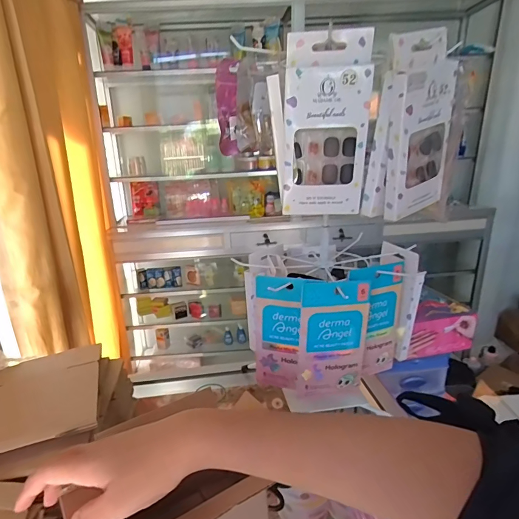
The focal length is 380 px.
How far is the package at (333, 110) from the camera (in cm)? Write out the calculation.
Endpoints: (329, 31), (328, 214)
Real size ≈ 15.6 cm
Size in the image = sqrt((329 - 328)^2 + (214 - 31)^2) = 183 px
Depth = focal length * real size / size in the image = 380 * 15.6 / 183 = 32.4 cm
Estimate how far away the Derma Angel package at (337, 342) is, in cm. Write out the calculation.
Endpoints: (336, 281), (330, 391)
Real size ≈ 12.5 cm
Size in the image = sqrt((336 - 330)^2 + (391 - 281)^2) = 110 px
Depth = focal length * real size / size in the image = 380 * 12.5 / 110 = 43.2 cm
